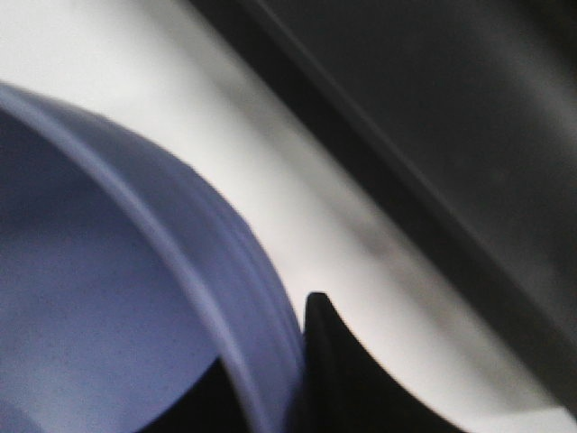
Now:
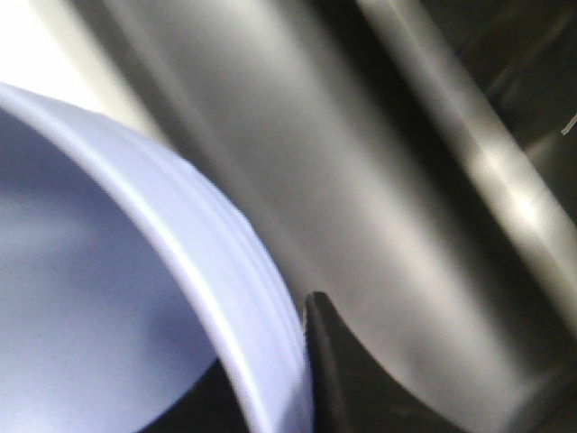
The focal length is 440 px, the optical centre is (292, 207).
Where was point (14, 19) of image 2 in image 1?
out of view
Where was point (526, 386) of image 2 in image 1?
out of view
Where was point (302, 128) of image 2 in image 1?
out of view
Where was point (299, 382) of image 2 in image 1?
moved
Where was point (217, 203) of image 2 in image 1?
moved
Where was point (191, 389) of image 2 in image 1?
on the gripper
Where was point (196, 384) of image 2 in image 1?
on the gripper
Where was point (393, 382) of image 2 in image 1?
on the gripper
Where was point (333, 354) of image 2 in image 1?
on the gripper
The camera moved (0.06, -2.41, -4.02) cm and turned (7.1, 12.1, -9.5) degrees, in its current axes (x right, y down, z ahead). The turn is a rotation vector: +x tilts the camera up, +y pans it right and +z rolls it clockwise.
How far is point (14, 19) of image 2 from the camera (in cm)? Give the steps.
In image 1: out of view, so can't triangulate
Depth: about 29.9 cm
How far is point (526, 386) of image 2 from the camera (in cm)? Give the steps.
In image 1: out of view, so can't triangulate
Depth: about 23.6 cm
